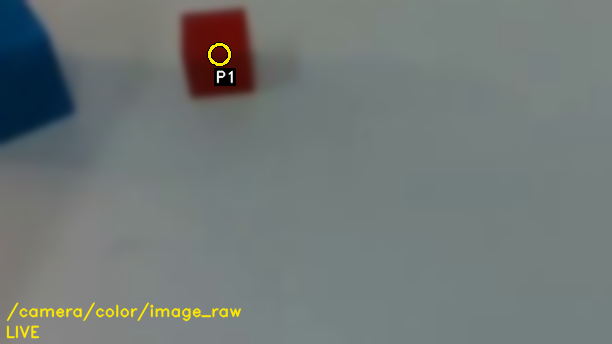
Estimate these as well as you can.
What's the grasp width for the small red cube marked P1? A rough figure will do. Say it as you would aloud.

three centimetres

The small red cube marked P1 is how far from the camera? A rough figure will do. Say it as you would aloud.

fifty-three centimetres

